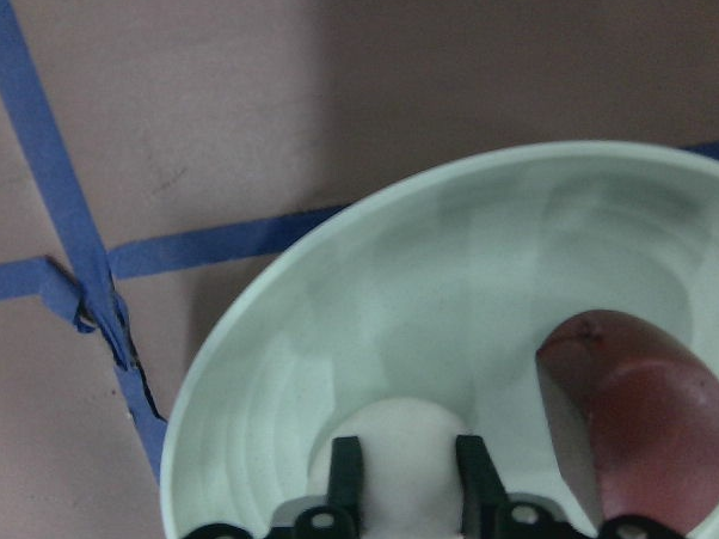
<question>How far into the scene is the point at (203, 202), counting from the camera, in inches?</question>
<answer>5.5</answer>
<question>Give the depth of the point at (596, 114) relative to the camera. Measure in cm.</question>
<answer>14.0</answer>
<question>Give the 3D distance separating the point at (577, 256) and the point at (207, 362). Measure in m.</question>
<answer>0.099</answer>
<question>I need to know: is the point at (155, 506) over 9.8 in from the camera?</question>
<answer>No.</answer>
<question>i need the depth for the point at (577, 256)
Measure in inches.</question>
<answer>5.8</answer>
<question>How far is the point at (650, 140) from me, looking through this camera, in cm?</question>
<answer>14.4</answer>
